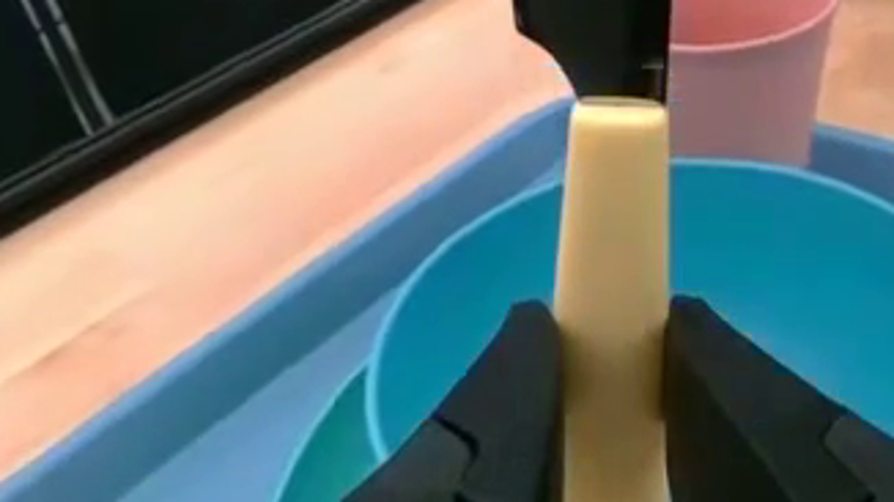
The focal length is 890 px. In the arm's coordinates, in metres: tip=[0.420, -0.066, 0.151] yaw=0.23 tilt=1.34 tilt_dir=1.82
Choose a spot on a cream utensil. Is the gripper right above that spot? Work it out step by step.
Cream utensil: at (612, 363)
Going straight down, the gripper lands at: (599, 331)
Error right in the picture ≈ 0.002 m
Error up in the picture ≈ -0.011 m
Picture right, in the arm's axes = (cos(yaw), sin(yaw)) = (cos(0.23), sin(0.23)) = (0.974, 0.228)
Picture up, in the arm's axes = (-sin(yaw), cos(yaw)) = (-0.228, 0.974)
Move = error right × picture right + error up × picture up = 0.002 × (0.974, 0.228) + (-0.011) × (-0.228, 0.974) = (0.004, -0.010) m
New position = tip + move = (0.420, -0.066) + (0.004, -0.010) = (0.424, -0.076) m
Length of the move = √(0.004² + (-0.010)²) = 0.011 m
Lined up (within 0.02 m)? 0.011 < 0.02, so yes
